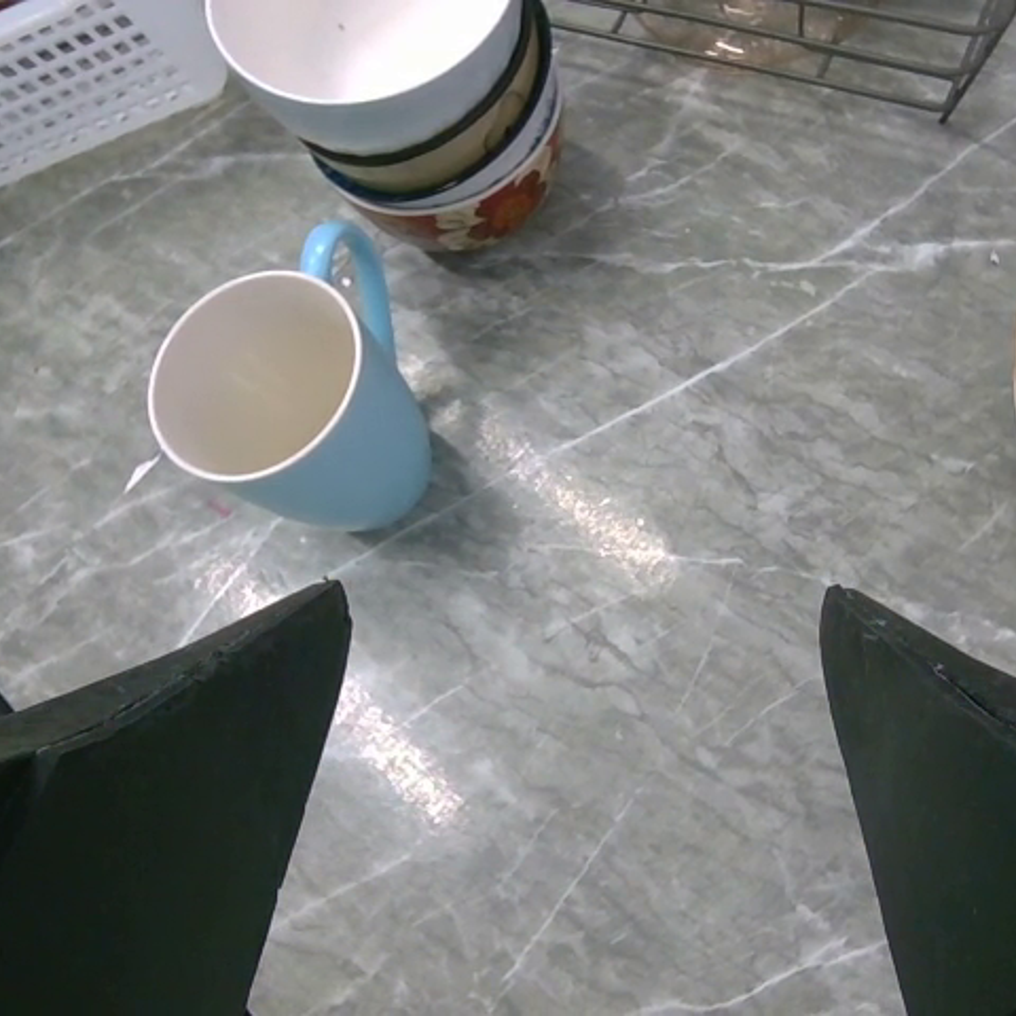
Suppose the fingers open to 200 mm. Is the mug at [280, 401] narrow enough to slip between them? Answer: Yes
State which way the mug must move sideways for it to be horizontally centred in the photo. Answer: right
